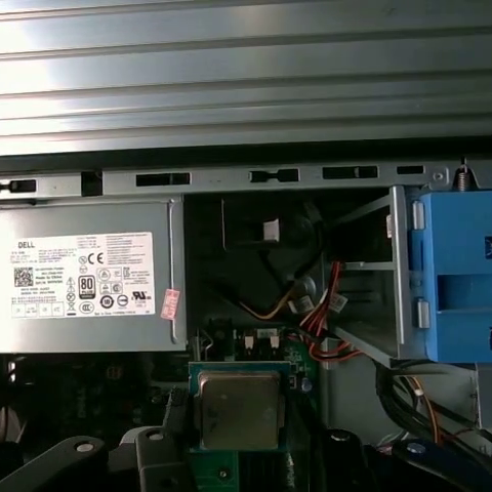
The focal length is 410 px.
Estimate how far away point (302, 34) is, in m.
0.368
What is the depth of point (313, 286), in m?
0.355
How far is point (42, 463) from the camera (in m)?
0.094
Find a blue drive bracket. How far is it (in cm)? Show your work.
Location: (465, 261)
Opposite edges: (466, 192), (476, 361)
Size in pixels = √((476 − 466)² + (361 − 192)²) = 169 px
Physical size ≈ 8.1 cm
Distance = focal length × physical size / size in pixels = 410 × 8.1 / 169 = 19.7 cm
